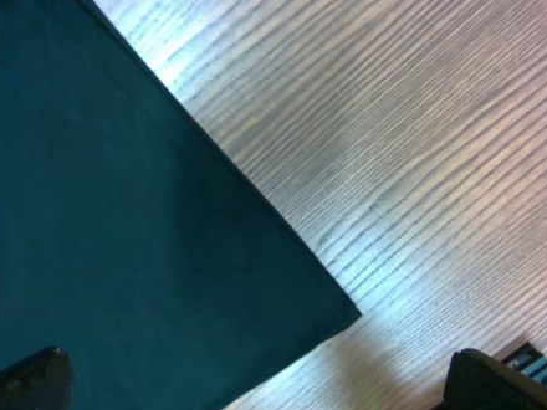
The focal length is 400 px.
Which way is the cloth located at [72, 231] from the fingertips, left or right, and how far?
132 mm to the left
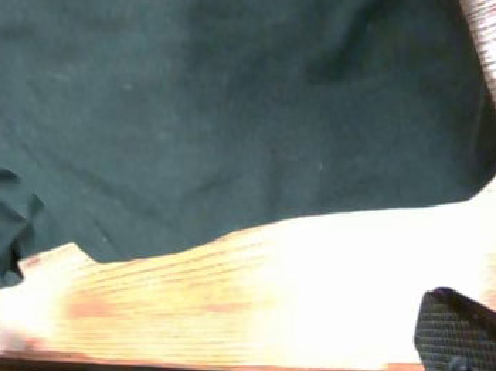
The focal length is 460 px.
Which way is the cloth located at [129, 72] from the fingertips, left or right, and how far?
31 mm to the left
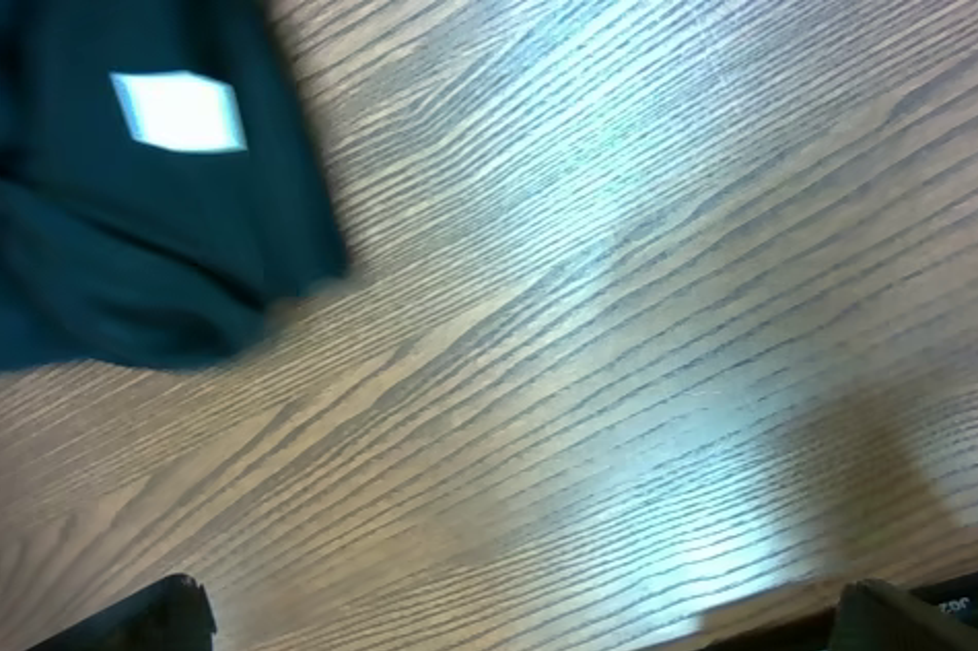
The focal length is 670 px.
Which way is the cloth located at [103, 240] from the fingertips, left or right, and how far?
208 mm to the left
